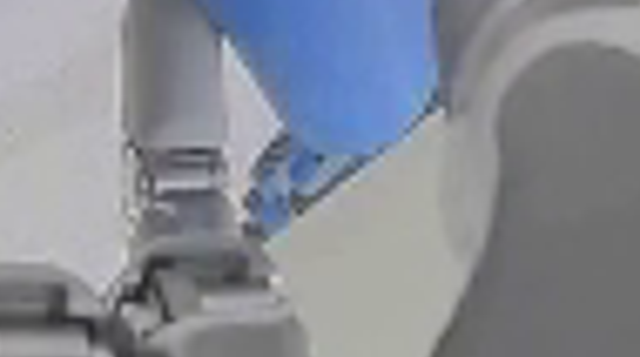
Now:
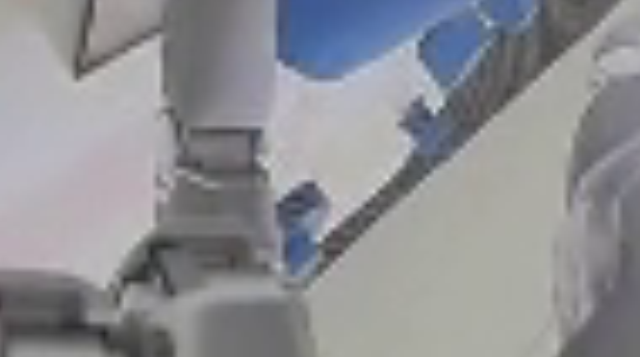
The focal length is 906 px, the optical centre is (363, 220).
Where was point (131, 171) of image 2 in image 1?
hidden
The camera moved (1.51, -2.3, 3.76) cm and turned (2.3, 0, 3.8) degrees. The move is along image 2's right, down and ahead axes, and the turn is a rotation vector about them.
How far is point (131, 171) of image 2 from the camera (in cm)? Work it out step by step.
Same point in image 1: hidden, so can't triangulate
Depth ≈ 20.3 cm
